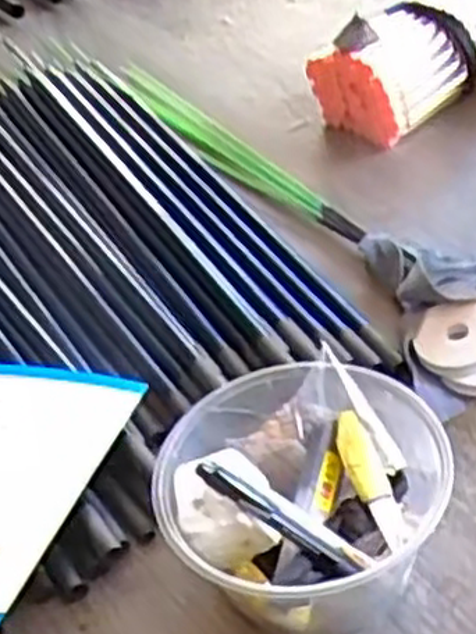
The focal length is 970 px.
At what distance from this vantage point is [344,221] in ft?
2.850

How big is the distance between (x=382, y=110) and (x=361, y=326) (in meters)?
0.280

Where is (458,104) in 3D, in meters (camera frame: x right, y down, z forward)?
(0.221, -0.210, 0.978)

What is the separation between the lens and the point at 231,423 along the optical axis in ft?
1.965

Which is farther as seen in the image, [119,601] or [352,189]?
[352,189]

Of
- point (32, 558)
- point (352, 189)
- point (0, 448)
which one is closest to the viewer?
point (32, 558)

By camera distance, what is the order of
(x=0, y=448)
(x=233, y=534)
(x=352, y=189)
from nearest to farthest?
(x=233, y=534) < (x=0, y=448) < (x=352, y=189)

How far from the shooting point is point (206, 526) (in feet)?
1.728

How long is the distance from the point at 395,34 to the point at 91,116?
1.044ft

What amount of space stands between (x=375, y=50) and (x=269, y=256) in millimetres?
246

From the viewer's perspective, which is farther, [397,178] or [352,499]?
[397,178]

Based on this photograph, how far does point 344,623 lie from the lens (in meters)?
0.553

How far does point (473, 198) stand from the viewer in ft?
2.852

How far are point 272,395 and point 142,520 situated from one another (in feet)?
0.410

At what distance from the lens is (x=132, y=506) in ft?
2.107

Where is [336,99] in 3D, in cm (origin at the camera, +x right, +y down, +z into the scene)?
(9.9, -21.3, 98.4)

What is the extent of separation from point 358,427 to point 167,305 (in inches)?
9.20

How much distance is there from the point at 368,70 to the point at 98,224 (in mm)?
294

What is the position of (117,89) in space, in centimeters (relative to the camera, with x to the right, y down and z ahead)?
(-12.6, -24.1, 109.9)

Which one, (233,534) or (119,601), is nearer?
(233,534)

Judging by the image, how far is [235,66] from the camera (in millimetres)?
1143

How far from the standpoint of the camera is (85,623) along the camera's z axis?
1.931ft

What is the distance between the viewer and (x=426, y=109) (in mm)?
956
